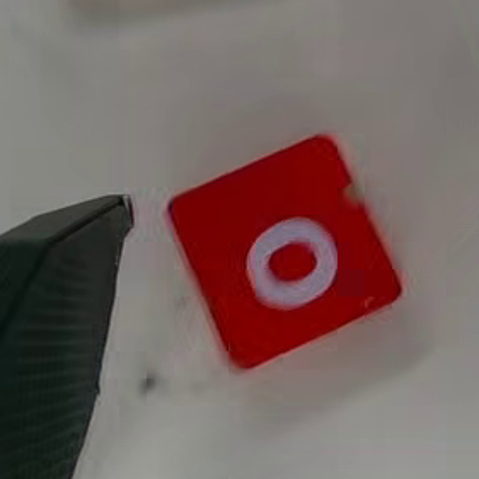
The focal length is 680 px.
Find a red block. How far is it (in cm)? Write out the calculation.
Position in the image: (282, 246)
Edges: (247, 168), (321, 335)
Span in pixels = sqrt((321 - 247)^2 + (335 - 168)^2) = 183 px
True span: about 3.3 cm
Distance = focal length * true span / span in pixels = 680 * 3.3 / 183 = 12.3 cm
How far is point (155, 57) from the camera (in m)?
0.14
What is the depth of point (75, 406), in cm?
8.1
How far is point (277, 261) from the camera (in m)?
0.12
